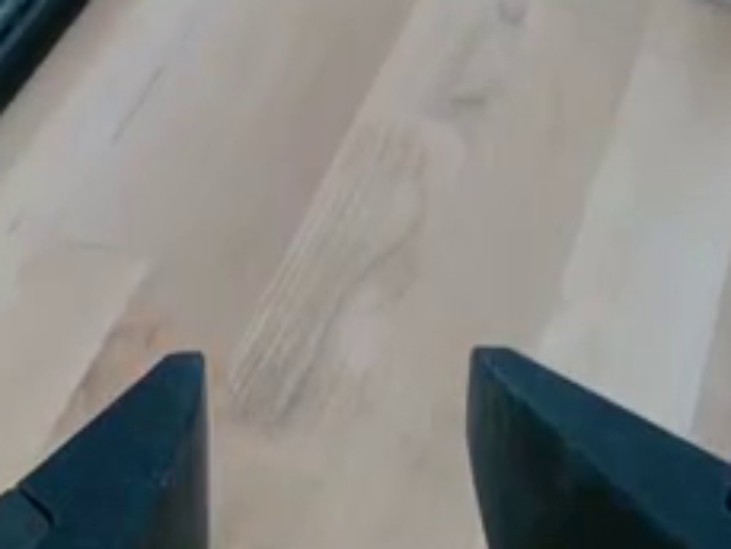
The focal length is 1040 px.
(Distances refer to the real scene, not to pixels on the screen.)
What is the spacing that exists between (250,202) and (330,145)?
39mm

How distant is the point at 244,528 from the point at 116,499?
24.4cm

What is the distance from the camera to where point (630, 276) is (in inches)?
13.38

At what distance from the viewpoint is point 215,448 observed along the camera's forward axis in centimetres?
32.5

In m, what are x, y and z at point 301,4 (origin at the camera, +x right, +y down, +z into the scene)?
(-0.029, -0.120, 0.451)

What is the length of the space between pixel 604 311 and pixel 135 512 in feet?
0.910

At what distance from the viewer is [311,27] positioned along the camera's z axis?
0.441 metres

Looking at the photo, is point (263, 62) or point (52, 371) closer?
point (52, 371)

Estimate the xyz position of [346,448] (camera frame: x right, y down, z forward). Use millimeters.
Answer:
(-7, 52, 318)

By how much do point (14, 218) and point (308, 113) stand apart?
124 mm

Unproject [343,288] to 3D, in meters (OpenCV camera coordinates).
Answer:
(-0.009, 0.004, 0.354)

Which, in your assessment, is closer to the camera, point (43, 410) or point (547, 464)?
point (547, 464)

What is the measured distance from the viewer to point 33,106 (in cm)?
43.9

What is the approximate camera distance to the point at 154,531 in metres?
0.073

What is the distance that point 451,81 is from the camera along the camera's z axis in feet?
1.332

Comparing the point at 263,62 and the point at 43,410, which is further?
the point at 263,62

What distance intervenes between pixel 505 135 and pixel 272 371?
124mm

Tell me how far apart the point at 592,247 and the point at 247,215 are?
0.122m

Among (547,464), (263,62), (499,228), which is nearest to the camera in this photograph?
(547,464)

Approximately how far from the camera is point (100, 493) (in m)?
0.073

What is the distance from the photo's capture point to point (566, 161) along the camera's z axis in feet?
1.223

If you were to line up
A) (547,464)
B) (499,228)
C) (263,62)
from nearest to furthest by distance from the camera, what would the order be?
(547,464), (499,228), (263,62)

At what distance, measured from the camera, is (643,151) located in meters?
0.369
